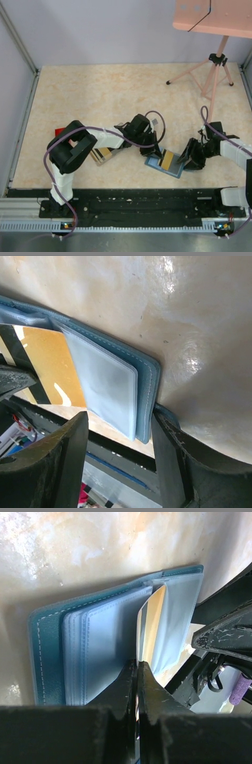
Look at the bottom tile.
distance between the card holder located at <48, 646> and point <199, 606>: 0.155 m
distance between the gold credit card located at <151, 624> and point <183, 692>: 0.203 m
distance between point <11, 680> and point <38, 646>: 0.021 m
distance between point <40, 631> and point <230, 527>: 0.203 m
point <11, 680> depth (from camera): 0.106 m
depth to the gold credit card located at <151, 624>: 0.159 m
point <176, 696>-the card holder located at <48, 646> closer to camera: The card holder located at <48, 646>
